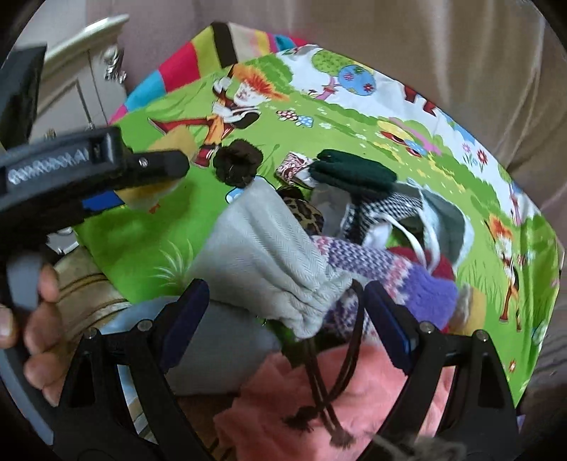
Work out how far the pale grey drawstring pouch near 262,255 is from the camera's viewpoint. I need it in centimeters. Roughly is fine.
13 cm
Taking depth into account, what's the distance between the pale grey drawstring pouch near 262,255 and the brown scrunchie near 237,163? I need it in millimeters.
122 mm
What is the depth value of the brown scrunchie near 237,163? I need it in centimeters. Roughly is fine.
21 cm
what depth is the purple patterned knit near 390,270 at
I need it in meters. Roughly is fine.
0.12 m
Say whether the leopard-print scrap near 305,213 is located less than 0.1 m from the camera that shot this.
No
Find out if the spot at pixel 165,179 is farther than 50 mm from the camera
Yes
